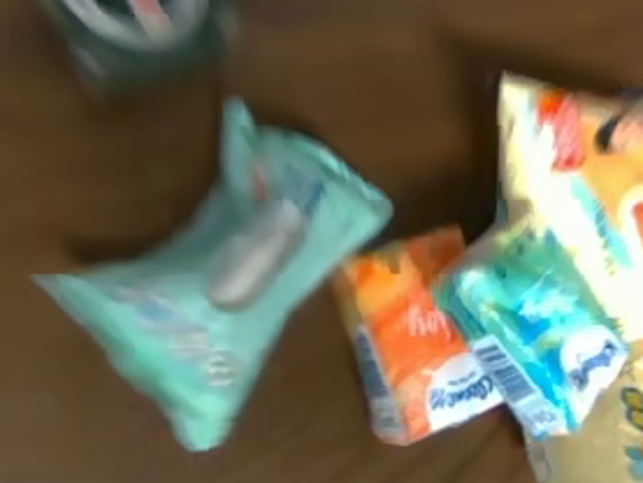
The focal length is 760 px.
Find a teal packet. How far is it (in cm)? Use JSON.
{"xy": [184, 307], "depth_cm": 26.2}
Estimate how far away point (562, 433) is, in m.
0.29
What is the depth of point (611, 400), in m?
0.29
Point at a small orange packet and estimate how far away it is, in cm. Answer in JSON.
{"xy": [428, 384], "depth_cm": 29.1}
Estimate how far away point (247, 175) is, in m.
0.29
